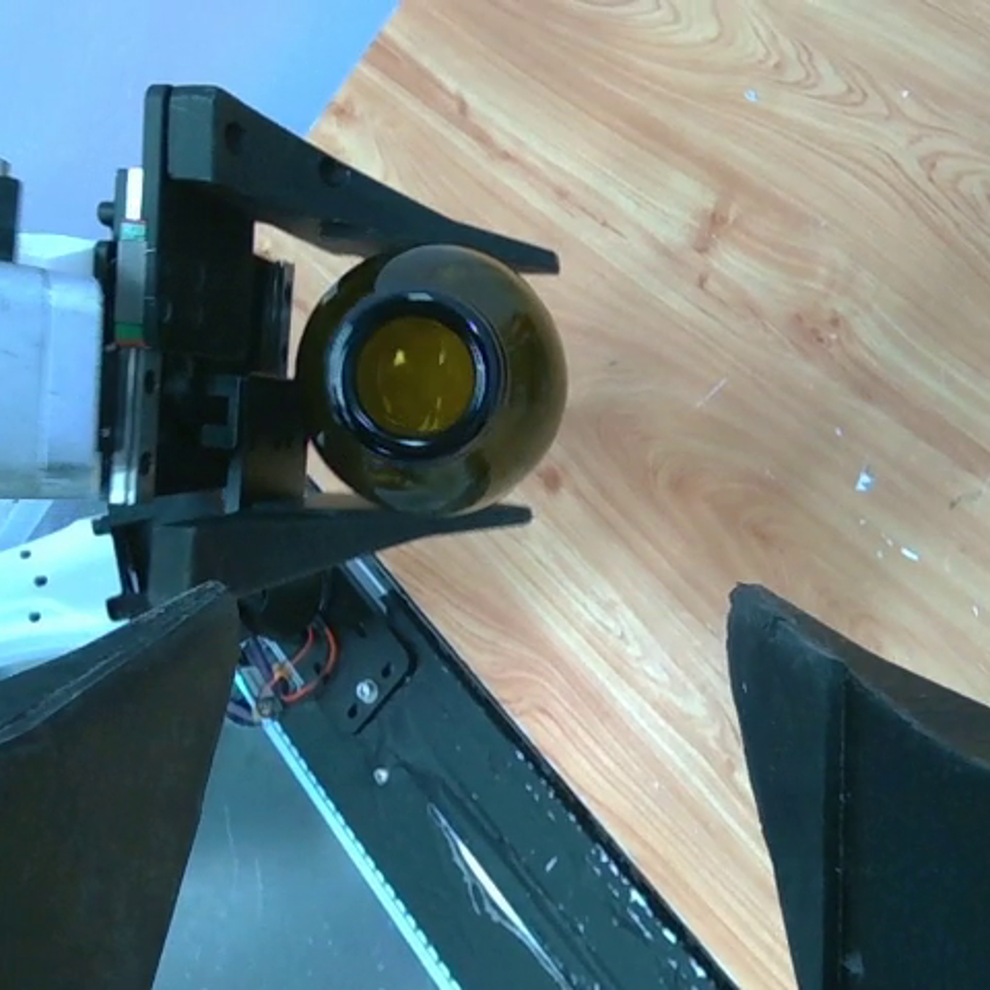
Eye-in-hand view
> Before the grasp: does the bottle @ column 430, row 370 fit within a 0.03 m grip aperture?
No.
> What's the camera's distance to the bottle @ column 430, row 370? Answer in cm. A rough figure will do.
Looks like 22 cm.
